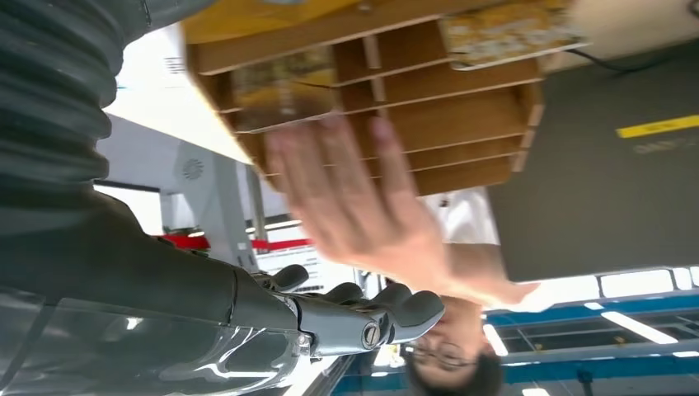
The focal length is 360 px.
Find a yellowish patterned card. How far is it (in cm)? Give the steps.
Position in the image: (284, 91)
Endpoints: (278, 58), (294, 120)
Apparent size = sqrt((294 - 278)^2 + (120 - 58)^2) = 64 px
Physical size ≈ 3.8 cm
Distance from the camera = focal length * physical size / apparent size = 360 * 3.8 / 64 = 21.4 cm
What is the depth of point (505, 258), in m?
0.359
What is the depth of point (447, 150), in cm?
30.1
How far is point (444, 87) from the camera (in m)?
0.232
